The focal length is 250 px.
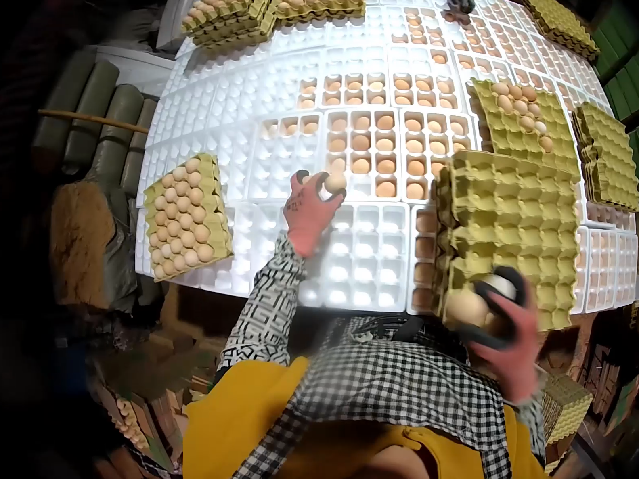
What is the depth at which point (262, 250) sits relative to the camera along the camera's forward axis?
60.3cm

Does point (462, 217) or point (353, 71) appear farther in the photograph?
point (353, 71)

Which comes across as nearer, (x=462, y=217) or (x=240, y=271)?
(x=462, y=217)

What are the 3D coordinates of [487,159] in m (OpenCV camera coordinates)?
(0.270, -0.133, 0.318)

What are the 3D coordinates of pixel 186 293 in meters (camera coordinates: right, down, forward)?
(-1.029, 0.404, 1.673)

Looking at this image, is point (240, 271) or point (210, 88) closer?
point (240, 271)

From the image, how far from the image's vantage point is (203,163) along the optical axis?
0.57 meters

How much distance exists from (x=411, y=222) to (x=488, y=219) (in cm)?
20.1

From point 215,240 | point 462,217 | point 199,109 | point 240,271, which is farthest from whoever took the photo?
point 199,109

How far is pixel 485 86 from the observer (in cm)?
43.6

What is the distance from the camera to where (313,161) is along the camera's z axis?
57.7 centimetres

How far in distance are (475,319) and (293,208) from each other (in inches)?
12.80

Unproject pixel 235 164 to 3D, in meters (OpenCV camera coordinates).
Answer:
(-0.233, -0.207, 0.637)

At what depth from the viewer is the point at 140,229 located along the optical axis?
724 millimetres

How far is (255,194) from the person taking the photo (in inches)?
23.89

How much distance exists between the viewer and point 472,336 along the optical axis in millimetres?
205

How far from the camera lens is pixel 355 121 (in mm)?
563

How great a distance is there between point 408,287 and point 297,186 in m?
0.32

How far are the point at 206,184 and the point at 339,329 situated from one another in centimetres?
46.7

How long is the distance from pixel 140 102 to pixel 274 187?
1.32 meters

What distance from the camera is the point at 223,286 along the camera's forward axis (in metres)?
0.62

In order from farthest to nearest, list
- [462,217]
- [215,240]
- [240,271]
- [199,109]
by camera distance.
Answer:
[199,109]
[240,271]
[215,240]
[462,217]

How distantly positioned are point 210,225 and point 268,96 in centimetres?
41.0
